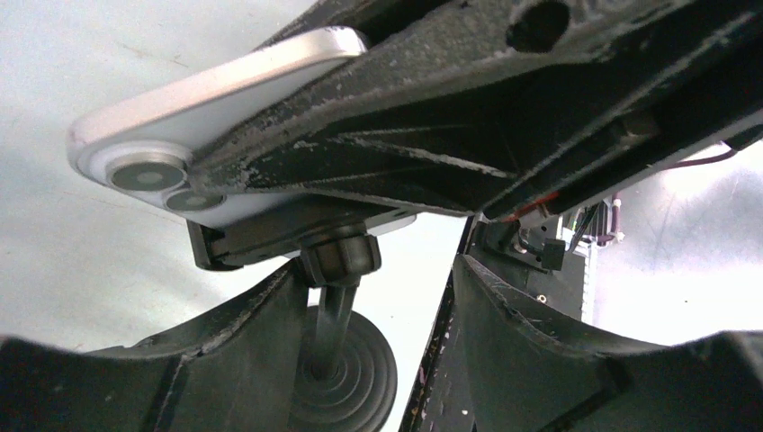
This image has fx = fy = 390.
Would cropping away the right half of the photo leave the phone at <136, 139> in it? Yes.
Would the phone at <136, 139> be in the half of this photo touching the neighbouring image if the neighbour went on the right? No.
